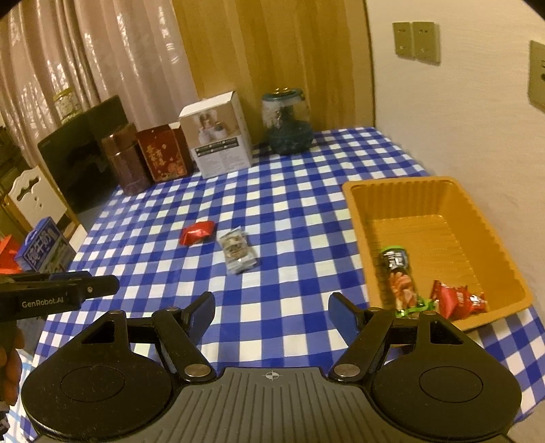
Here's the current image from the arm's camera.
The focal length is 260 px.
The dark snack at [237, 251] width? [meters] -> 0.045 meters.
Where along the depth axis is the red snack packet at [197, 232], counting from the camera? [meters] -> 0.451 meters.
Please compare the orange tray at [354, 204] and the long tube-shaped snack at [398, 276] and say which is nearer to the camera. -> The long tube-shaped snack.
